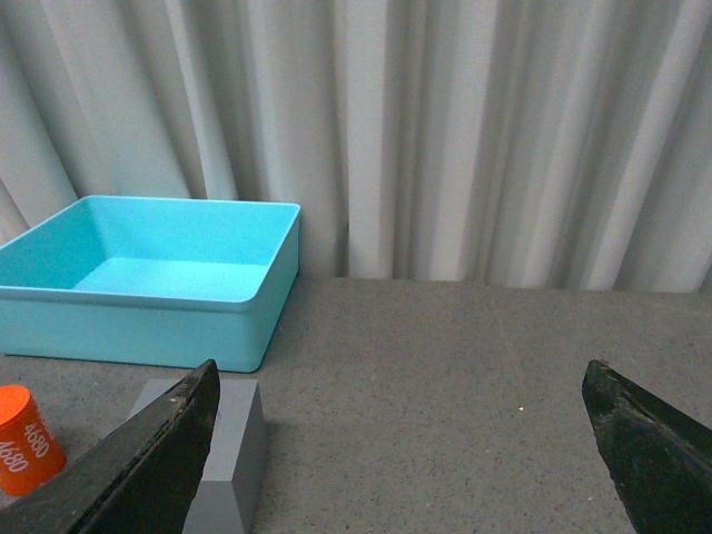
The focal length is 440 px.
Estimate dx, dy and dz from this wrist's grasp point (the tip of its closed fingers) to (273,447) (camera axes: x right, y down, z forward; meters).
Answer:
(-0.083, 0.135, 0.296)

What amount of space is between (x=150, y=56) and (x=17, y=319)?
0.34 m

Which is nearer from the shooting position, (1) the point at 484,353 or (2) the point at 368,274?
(1) the point at 484,353

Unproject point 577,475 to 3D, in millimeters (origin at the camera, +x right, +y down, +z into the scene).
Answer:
(189, 174, 375)

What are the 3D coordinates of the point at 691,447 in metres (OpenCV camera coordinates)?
(0.053, 0.028, 0.070)

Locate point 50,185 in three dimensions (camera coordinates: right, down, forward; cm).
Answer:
(-41.6, -11.8, 59.5)

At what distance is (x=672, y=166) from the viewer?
1.866 ft

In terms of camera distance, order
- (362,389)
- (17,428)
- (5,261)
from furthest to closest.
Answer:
(5,261) > (362,389) > (17,428)

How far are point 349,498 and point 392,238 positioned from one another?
0.37 m

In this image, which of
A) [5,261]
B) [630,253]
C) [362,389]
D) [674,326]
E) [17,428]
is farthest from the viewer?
[630,253]

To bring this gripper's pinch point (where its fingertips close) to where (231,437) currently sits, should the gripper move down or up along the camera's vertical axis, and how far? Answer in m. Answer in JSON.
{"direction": "down", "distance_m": 0.095}

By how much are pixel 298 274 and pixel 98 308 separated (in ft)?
0.99

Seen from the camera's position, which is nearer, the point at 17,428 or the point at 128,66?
the point at 17,428

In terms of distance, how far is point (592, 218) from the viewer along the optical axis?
0.62 metres

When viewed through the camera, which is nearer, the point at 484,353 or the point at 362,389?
the point at 362,389

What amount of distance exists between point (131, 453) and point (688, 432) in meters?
0.09

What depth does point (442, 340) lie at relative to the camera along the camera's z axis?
528 millimetres

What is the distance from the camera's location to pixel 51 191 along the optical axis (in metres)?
0.60

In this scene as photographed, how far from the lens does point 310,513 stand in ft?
1.13

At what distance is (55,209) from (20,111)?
0.428 ft

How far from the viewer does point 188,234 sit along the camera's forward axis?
651 millimetres

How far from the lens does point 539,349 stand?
51.6cm

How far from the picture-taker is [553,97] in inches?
20.60

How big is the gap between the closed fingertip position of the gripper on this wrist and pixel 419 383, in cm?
38.3

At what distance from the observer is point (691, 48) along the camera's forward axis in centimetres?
46.8

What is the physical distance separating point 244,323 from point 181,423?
0.36 m

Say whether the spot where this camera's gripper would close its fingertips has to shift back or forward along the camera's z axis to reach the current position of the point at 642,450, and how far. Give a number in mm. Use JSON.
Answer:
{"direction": "back", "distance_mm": 21}
